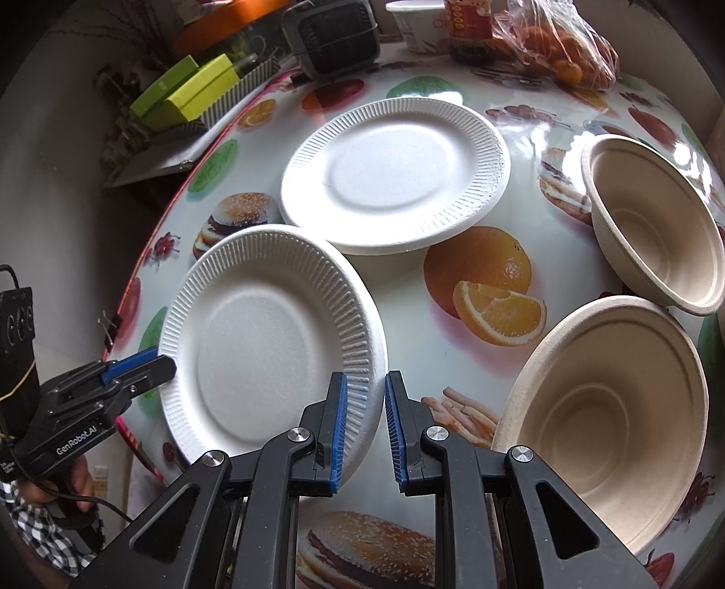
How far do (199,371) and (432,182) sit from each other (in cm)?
21.3

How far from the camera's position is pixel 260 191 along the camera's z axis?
0.24 metres

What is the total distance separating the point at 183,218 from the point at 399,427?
324 mm

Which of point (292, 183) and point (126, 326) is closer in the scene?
point (292, 183)

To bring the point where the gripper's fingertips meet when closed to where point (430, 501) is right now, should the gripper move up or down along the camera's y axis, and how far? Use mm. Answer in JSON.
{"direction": "down", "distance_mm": 64}

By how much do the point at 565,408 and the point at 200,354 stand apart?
9.19 inches

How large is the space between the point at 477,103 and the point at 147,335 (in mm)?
409

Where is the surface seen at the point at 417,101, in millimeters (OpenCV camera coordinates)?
(50, -186, 198)

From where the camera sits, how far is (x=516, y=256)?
148 millimetres

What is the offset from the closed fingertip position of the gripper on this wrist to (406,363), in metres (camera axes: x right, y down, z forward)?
(0.023, -0.007, 0.018)

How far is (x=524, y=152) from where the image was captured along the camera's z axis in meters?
0.17

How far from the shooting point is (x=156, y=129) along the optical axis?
0.43 meters

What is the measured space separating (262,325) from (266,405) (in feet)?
0.16

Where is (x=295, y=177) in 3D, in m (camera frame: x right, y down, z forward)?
(-0.054, -0.107, 0.206)

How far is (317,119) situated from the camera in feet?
0.85

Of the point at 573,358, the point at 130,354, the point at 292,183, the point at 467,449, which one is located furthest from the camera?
the point at 130,354

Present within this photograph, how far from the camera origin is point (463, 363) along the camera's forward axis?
0.455ft

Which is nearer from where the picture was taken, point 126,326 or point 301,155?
point 301,155

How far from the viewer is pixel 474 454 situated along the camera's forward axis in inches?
2.66

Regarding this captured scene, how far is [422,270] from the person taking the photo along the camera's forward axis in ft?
0.53

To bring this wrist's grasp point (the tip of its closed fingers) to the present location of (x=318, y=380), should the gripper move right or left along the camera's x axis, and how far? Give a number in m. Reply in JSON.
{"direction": "left", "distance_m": 0.024}

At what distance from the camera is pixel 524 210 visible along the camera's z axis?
156 millimetres

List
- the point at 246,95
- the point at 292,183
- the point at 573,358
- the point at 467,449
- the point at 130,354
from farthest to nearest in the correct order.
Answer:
the point at 246,95
the point at 130,354
the point at 292,183
the point at 573,358
the point at 467,449

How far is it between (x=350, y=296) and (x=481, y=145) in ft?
0.49

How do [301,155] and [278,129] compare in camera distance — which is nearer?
[301,155]

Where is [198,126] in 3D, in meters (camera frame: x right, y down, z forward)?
(-0.293, -0.327, 0.359)

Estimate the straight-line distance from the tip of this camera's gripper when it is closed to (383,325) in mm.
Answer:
41
